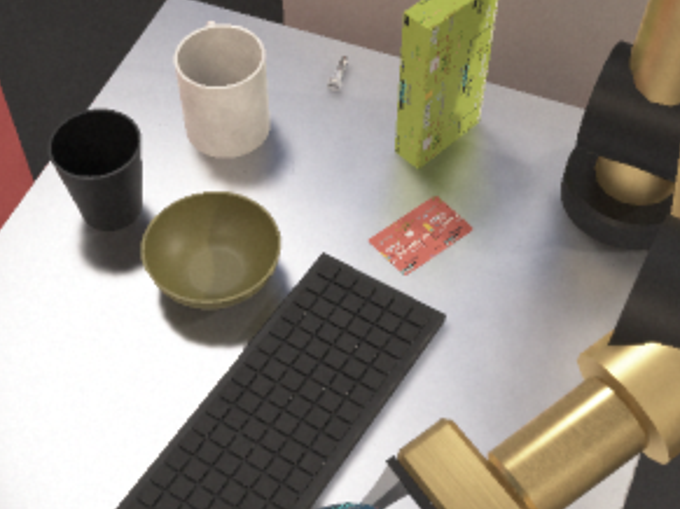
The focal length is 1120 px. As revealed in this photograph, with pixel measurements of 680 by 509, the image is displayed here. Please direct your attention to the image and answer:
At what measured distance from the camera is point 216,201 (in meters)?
1.04

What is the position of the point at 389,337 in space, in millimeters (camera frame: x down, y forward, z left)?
(72, 971, -43)

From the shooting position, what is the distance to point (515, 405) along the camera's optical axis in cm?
95.0

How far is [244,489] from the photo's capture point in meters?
0.88

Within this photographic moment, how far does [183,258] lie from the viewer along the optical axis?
103.9 centimetres

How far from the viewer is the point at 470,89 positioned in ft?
3.58

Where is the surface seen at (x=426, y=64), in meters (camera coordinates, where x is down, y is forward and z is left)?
(-0.164, 1.003, -0.074)

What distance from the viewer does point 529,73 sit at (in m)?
1.56

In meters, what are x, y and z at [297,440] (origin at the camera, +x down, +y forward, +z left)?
(0.153, 0.909, 0.034)

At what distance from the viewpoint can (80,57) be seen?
2.46m

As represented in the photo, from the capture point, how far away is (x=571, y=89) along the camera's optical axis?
1551 millimetres

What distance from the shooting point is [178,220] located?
103.8cm
